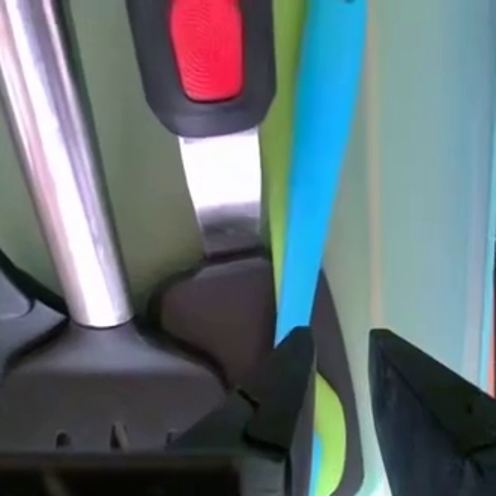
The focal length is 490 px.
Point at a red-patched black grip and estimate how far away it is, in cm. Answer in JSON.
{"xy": [205, 53], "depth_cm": 8.7}
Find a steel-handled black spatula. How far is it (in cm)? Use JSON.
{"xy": [63, 361], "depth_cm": 15.3}
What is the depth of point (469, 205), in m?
0.17
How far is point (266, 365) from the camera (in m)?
0.08
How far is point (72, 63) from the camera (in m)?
0.09
